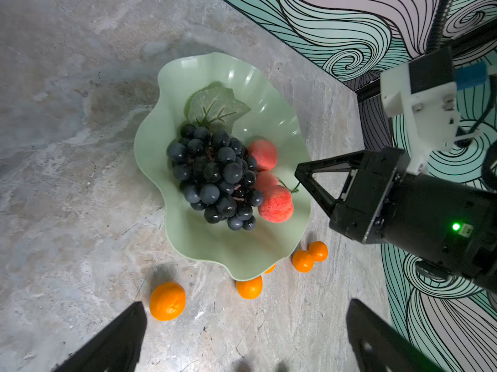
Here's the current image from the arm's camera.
Would turning the camera left reduce the error in centring the orange at (167, 300)? Return JSON. -> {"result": "yes"}
Suppose the image were accidentally flipped top-to-bottom. On which side of centre would the orange at (167, 300) then be, right or left? Return JSON. -> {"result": "left"}
